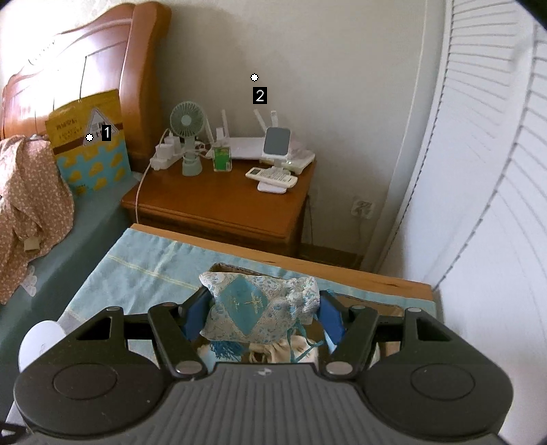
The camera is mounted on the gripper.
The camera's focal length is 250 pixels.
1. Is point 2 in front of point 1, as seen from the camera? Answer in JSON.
{"value": false}
